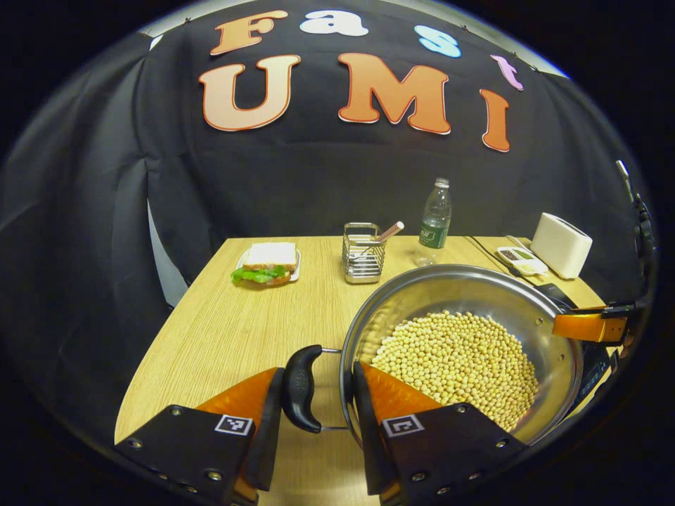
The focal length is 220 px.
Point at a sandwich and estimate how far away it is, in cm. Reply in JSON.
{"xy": [270, 262], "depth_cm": 43.9}
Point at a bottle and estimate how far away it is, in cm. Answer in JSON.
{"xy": [436, 216], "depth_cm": 43.8}
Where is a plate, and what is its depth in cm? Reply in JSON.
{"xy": [295, 275], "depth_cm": 46.5}
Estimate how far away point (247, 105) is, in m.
0.517
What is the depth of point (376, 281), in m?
0.461
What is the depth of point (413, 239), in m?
0.649
